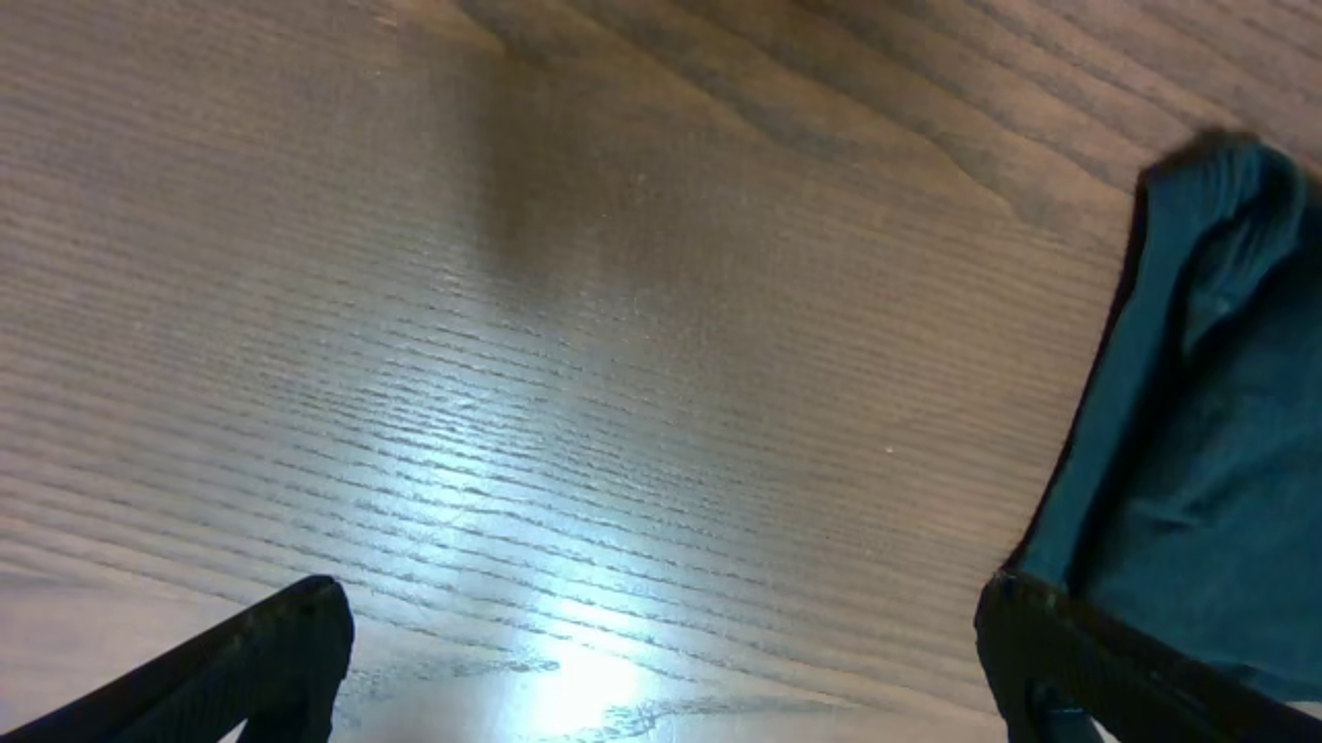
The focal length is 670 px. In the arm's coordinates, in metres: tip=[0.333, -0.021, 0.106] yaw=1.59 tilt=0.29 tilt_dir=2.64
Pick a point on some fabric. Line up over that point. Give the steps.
Fabric: pixel (1178, 533)
Spot straight below the gripper: (607, 405)
Error right in the image: about 0.208 m
Error up in the image: about -0.054 m
Image right, in the arm's axes = (cos(yaw), sin(yaw)) = (cos(1.59), sin(1.59)) = (-0.019, 1.000)
Image up, in the arm's axes = (-sin(yaw), cos(yaw)) = (-1.000, -0.019)
Move = error right * image right + error up * image up = 0.208 * (-0.019, 1.000) + (-0.054) * (-1.000, -0.019) = (0.050, 0.209) m
New position = tip + move = (0.333, -0.021) + (0.050, 0.209) = (0.383, 0.188) m
Distance to move = sqrt(0.050^2 + 0.209^2) = 0.215 m
Already lined up (within 0.02 m)? 0.215 >= 0.02, so no
